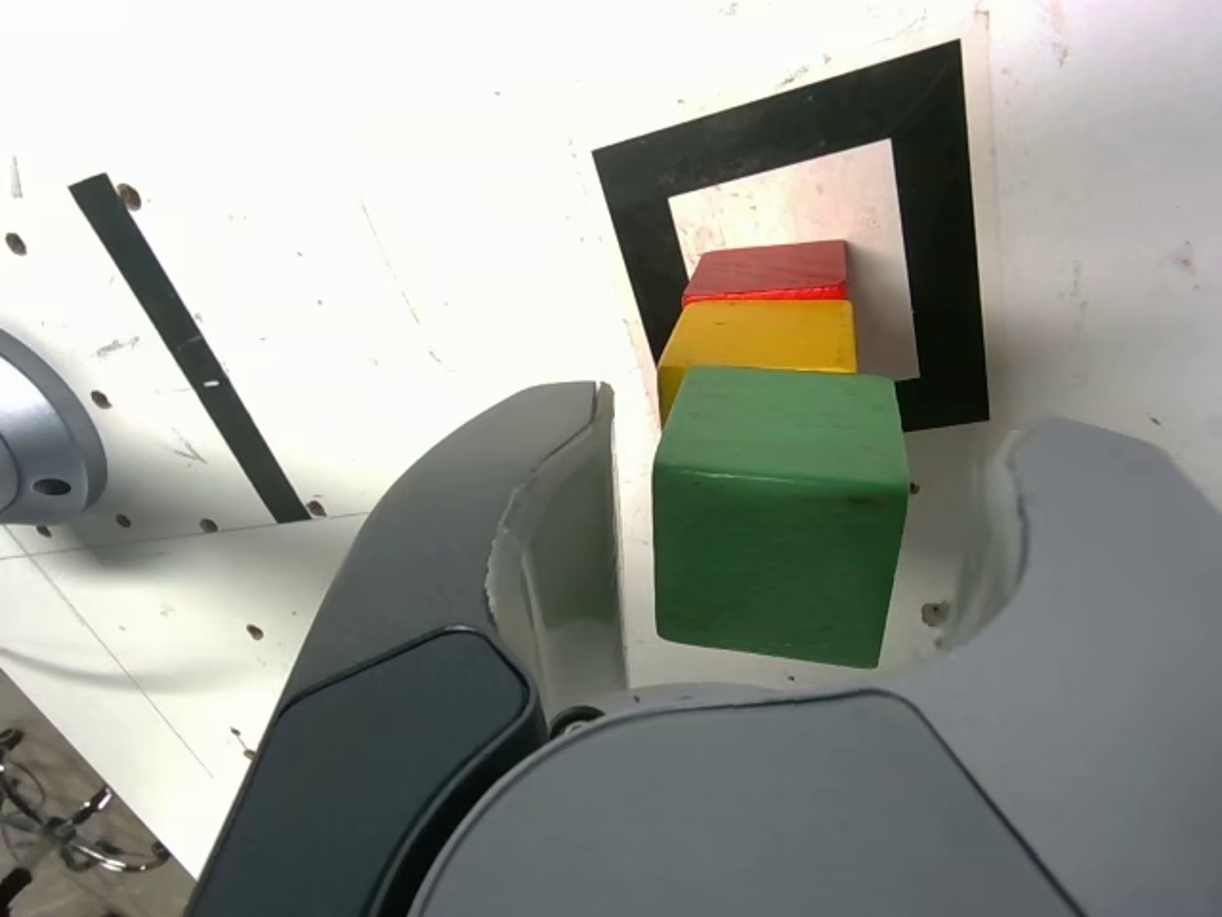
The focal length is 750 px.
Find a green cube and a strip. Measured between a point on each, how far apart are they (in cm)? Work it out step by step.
Green cube: at (778, 467), depth: about 11.6 cm
Strip: at (96, 195), depth: about 26.3 cm
Difference in the image plane: about 22.9 cm
Depth difference = 26.3 - 11.6 = 14.7 cm
Straight-line distance = sqrt(difference in the image plane^2 + depth difference^2) = sqrt(22.9^2 + 14.7^2) = 27.2 cm
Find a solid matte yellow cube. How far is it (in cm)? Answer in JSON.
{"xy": [718, 333], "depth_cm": 17.0}
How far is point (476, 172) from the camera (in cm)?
22.6
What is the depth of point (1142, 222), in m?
0.19
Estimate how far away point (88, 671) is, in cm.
44.3
